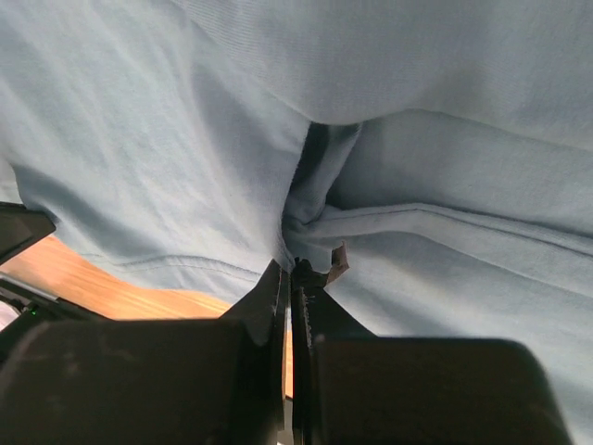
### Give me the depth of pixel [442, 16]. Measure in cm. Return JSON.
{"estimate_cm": 8.5}

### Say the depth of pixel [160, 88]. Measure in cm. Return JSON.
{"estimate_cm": 13.6}

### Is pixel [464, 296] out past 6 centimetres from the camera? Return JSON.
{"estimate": true}

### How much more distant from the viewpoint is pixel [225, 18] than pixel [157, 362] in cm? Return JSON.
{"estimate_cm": 6.3}

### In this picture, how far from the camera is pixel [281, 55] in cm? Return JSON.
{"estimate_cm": 9.5}

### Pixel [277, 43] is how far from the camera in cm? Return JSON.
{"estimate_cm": 9.4}

